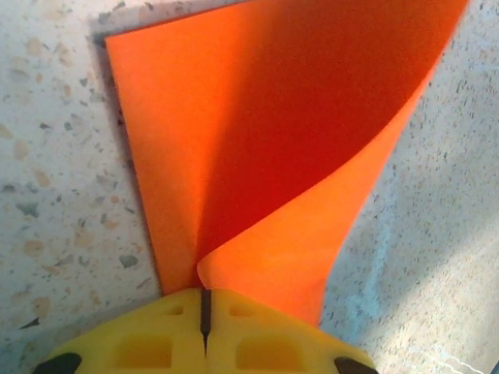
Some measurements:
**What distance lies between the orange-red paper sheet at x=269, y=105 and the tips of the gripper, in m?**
About 0.049 meters

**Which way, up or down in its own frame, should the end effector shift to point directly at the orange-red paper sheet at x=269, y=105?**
Up

